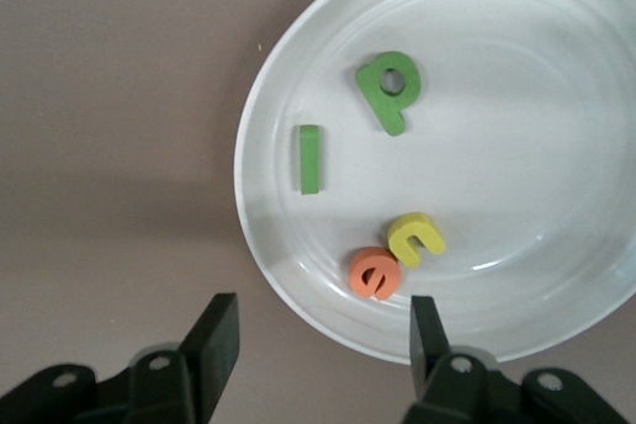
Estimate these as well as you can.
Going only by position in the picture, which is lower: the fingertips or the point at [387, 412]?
The point at [387, 412]
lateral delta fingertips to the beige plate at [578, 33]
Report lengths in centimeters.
10.2 cm right
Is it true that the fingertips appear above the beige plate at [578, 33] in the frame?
No
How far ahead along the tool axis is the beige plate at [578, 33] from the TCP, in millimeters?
Around 42 mm
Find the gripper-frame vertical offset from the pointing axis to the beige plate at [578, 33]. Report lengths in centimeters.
10.2 cm up
